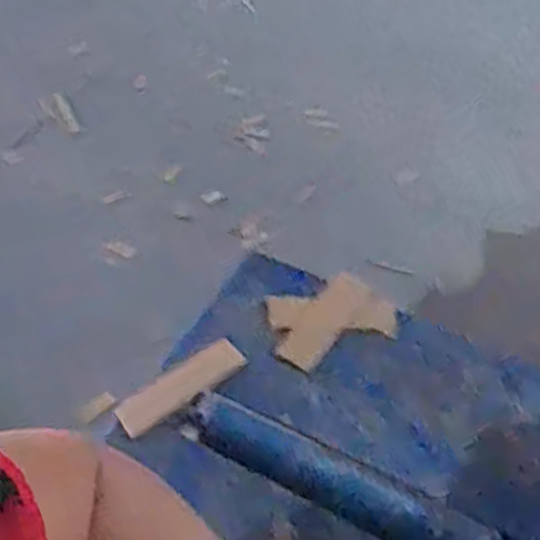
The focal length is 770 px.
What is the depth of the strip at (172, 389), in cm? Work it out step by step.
Endpoints: (121, 427), (236, 349)
True size ≈ 12.9 cm
Size in the image = √((236 - 121)² + (427 - 349)²) = 139 px
Depth = focal length · true size / size in the image = 770 · 12.9 / 139 = 71.5 cm
